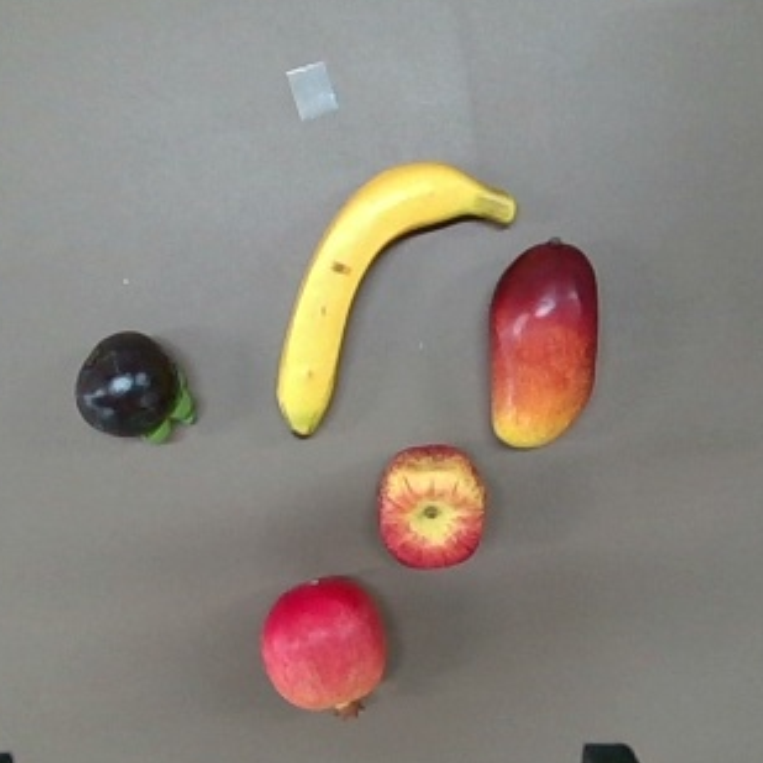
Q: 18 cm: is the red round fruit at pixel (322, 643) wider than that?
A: No.
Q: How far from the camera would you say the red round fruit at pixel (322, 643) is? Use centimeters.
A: Depth: 56.3 cm.
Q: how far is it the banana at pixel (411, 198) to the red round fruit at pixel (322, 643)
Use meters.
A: ~0.264 m
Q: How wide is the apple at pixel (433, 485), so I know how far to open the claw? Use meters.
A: Around 0.061 m, I'd say.
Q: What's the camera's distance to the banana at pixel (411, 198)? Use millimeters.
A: Roughly 552 mm from the viewpoint.
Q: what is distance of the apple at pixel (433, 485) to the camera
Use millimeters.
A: The apple at pixel (433, 485) sits about 552 mm away.
